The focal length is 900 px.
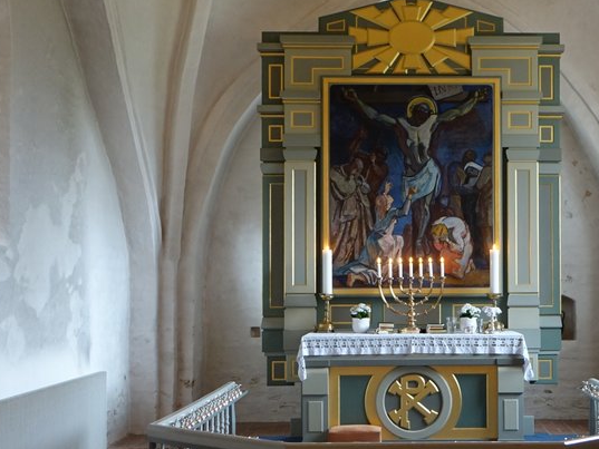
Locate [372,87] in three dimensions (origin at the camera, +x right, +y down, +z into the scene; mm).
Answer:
(823, -1527, 10094)

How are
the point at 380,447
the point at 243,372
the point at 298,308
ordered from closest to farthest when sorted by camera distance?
1. the point at 380,447
2. the point at 298,308
3. the point at 243,372

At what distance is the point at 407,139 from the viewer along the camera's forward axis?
10.0 meters

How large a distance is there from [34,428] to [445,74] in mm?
5553

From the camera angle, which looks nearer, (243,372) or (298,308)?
(298,308)

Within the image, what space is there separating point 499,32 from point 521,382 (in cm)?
394

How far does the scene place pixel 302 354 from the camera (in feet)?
28.4

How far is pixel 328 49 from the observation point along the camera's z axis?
10.0 meters

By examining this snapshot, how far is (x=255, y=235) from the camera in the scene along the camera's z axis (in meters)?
12.0

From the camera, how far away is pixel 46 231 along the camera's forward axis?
8231 mm

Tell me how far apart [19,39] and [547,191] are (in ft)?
18.2

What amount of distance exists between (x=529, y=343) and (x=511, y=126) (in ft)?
7.95

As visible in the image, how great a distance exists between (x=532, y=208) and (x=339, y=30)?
2.93m

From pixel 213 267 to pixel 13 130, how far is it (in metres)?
4.69

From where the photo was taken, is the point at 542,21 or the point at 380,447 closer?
the point at 380,447

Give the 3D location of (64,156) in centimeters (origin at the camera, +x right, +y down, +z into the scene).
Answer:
(-213, -61, 875)

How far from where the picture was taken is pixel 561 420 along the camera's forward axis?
11.3 metres

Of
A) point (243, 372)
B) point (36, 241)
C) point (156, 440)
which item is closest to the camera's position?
point (156, 440)

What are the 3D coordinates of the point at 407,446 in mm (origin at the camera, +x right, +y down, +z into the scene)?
(526, 1082, 4307)

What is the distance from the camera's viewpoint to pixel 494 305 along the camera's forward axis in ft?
31.4

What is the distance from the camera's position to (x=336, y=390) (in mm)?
8794

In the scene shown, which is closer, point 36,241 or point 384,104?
point 36,241

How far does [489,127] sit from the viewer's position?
32.3 ft
